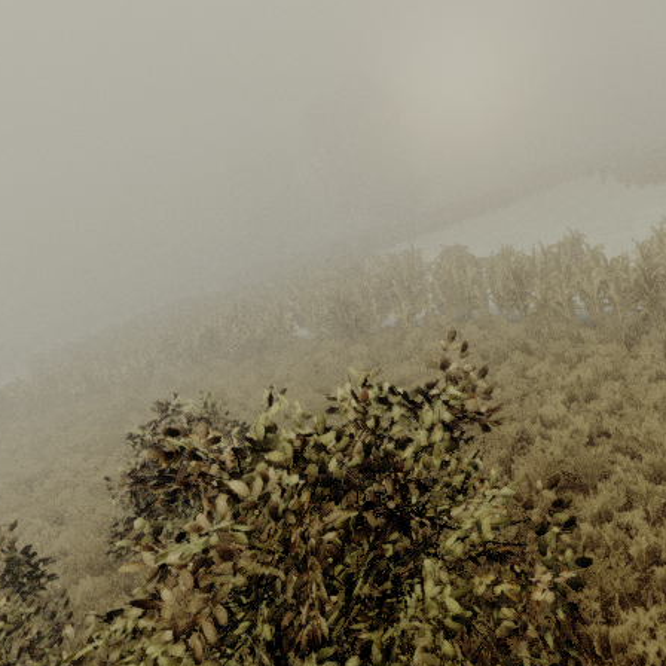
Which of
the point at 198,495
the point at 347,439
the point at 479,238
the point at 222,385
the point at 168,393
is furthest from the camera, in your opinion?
the point at 479,238

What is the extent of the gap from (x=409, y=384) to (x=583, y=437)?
17.0ft

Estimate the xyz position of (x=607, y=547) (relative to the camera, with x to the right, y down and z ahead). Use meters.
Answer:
(3.34, 2.60, 5.63)

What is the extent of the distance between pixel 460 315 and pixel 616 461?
8781 mm

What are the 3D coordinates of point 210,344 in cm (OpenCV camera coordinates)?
(-548, 43, 2254)

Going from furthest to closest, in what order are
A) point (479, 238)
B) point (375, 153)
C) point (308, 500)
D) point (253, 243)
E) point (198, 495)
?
point (253, 243)
point (375, 153)
point (479, 238)
point (198, 495)
point (308, 500)

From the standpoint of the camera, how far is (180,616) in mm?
3732

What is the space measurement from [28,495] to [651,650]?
14.4 meters

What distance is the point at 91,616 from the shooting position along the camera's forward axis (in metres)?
4.12

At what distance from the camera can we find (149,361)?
948 inches

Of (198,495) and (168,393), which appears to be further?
(168,393)

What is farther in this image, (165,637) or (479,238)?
(479,238)

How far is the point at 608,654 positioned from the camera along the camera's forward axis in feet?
15.1

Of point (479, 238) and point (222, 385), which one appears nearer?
point (222, 385)

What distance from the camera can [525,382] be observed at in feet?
32.7

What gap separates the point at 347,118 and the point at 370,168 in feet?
22.6

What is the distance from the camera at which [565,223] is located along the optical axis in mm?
27323

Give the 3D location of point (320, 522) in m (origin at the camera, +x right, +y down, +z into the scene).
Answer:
(-0.07, 1.35, 3.55)

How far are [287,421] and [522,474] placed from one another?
6.05 m

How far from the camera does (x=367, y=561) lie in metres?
3.50

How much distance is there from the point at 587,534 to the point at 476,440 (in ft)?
9.64
